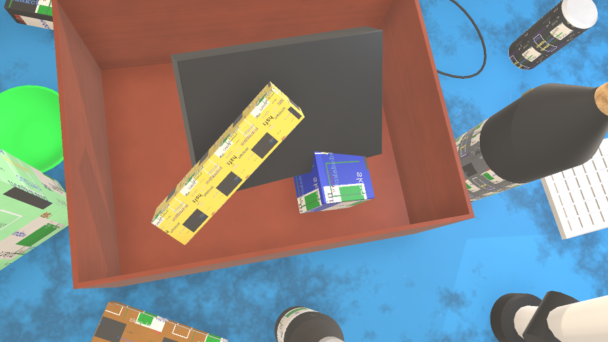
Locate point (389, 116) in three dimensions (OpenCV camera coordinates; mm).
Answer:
(124, -79, 668)

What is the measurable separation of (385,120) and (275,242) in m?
0.241

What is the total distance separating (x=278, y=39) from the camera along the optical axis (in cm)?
53.1

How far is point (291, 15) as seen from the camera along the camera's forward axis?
1.940 ft

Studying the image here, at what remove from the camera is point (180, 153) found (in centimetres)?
62.8

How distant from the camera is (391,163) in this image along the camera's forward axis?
67.0cm

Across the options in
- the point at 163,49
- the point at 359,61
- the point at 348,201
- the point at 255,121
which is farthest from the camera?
the point at 163,49

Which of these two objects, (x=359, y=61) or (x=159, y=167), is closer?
(x=359, y=61)

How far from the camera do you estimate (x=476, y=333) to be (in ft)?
2.078

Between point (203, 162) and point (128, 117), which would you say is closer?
point (203, 162)

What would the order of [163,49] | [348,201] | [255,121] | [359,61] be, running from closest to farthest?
1. [255,121]
2. [359,61]
3. [348,201]
4. [163,49]

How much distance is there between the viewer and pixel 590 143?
0.426 m

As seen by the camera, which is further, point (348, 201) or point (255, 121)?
point (348, 201)

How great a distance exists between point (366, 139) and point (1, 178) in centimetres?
39.3

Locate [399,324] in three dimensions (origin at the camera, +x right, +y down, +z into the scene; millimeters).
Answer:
(128, 206, 621)

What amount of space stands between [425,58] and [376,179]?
0.192 metres

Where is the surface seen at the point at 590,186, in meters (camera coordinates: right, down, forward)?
(0.431, 0.023, 0.696)

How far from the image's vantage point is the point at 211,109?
493 millimetres

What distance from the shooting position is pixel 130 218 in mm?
599

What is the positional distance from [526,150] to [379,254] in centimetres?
25.6

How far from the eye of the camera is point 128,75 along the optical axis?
0.643 meters

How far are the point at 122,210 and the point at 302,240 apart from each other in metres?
0.238

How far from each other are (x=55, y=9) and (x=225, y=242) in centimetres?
33.0
